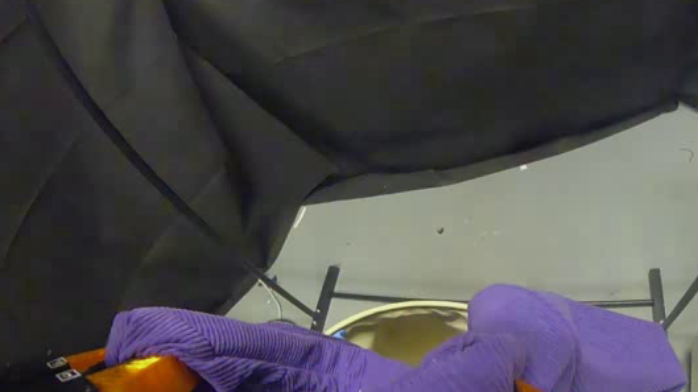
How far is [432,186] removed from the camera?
4.573 feet

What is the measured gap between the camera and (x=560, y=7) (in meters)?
0.829

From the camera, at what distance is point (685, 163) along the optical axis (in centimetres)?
94.4

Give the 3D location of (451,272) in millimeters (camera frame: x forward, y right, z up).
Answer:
(1140, 280, -244)

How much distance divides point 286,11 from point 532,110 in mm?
768

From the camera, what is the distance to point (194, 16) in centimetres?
99.0

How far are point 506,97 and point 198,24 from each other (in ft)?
2.936

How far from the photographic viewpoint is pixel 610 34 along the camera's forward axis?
863 millimetres

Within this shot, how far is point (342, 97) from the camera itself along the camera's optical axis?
118.1cm

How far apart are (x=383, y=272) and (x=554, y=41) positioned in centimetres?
88.9

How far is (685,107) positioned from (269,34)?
1322 millimetres

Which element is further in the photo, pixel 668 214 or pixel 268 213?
pixel 268 213

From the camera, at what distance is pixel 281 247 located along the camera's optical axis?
154.5 centimetres

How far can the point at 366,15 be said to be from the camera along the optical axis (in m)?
0.948

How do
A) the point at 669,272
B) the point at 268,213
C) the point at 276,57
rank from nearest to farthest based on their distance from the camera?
the point at 669,272
the point at 276,57
the point at 268,213

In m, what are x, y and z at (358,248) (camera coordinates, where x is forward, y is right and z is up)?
(1.374, 0.026, -0.192)
